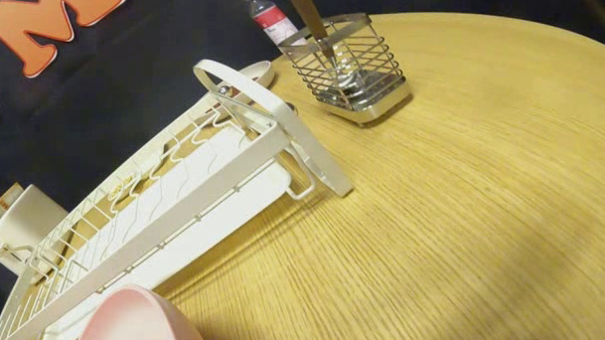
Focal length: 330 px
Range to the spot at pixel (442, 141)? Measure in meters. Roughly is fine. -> 0.26 meters
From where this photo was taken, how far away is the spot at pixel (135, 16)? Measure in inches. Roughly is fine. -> 25 inches
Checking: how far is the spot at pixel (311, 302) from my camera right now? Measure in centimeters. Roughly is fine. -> 19 centimeters
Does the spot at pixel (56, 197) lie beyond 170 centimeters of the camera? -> no
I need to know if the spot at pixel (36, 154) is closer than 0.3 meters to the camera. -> no
